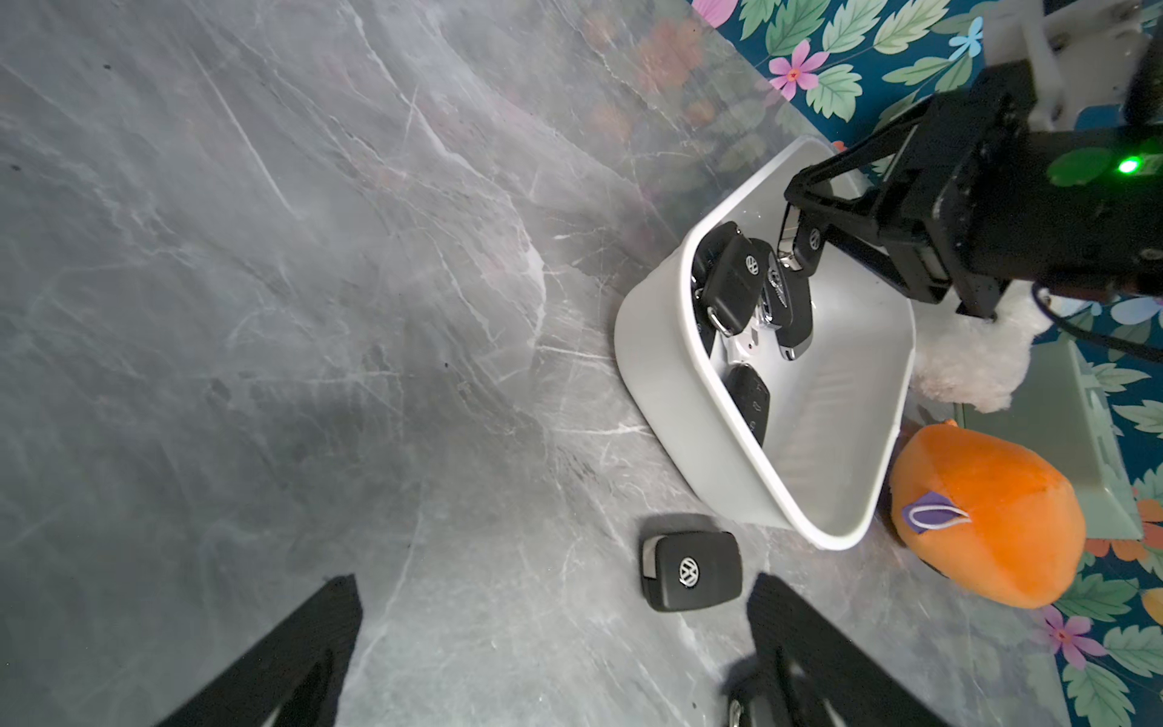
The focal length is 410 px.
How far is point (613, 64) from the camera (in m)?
0.293
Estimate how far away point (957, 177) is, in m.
0.151
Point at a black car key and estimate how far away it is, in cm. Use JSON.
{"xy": [748, 392], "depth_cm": 25.1}
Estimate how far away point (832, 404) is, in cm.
28.7
